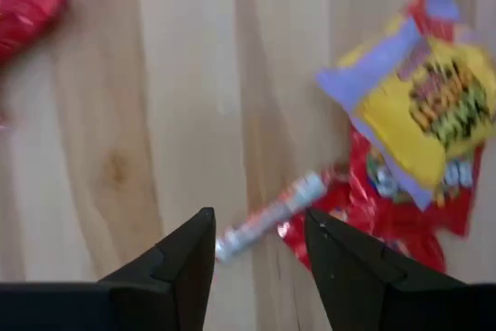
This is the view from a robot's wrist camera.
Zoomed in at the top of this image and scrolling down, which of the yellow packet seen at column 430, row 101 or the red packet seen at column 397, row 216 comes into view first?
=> The yellow packet.
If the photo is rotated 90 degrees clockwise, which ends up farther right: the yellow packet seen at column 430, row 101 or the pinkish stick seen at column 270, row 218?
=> The yellow packet.
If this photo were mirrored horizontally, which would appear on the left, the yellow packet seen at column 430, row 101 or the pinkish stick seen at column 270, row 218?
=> The yellow packet.
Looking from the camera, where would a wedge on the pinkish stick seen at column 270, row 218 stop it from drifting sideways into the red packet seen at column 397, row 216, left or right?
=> Right.
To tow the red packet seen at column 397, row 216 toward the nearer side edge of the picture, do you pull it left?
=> No.
